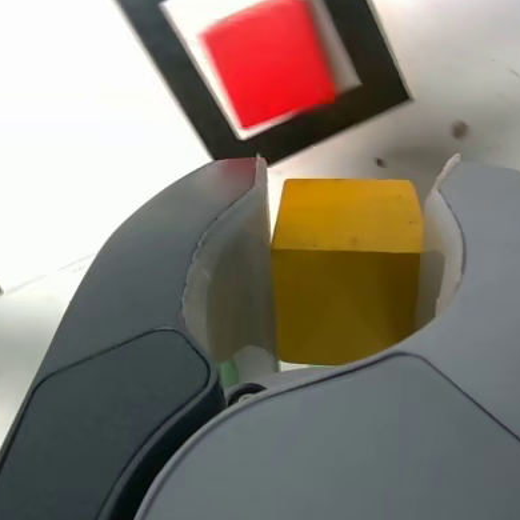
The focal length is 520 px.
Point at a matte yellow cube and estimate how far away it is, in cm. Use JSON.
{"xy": [372, 278], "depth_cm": 12.3}
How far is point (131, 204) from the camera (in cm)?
27.5
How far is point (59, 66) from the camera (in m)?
0.243
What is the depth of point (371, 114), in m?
0.239
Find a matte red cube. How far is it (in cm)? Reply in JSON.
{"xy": [266, 50], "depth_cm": 19.0}
